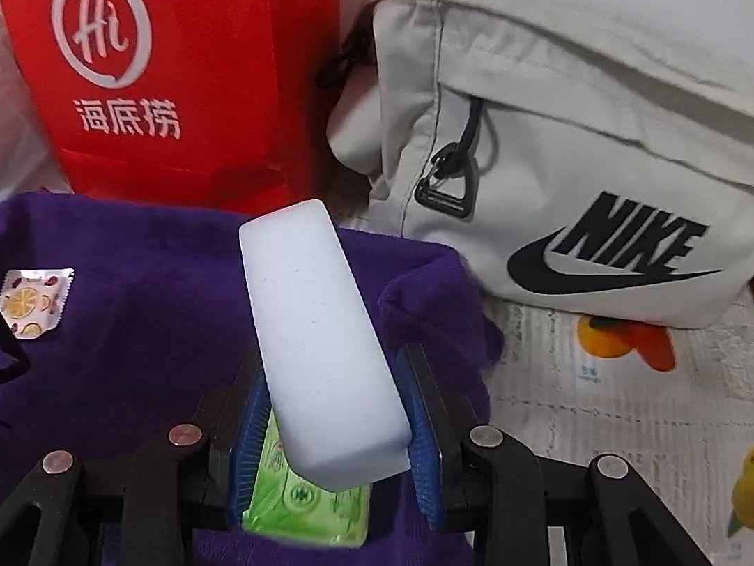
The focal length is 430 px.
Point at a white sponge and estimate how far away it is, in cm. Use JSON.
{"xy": [336, 401], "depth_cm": 9.3}
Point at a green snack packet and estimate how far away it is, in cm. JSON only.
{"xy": [290, 508], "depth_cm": 15.2}
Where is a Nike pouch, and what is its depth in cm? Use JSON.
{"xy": [603, 165], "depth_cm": 18.1}
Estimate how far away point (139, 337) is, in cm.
23.7
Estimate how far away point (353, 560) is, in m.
0.146
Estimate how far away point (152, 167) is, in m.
0.276
